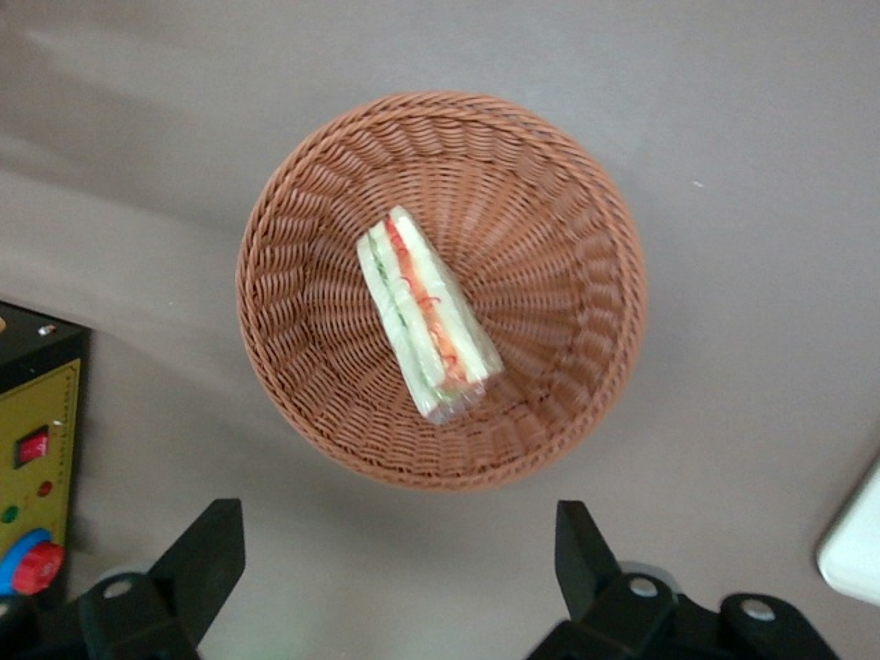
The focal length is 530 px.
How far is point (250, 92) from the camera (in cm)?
39.6
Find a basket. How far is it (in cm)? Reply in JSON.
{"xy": [576, 277], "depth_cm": 40.8}
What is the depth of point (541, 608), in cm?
52.0
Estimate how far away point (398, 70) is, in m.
0.39
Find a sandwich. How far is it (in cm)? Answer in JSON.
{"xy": [426, 318], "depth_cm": 33.8}
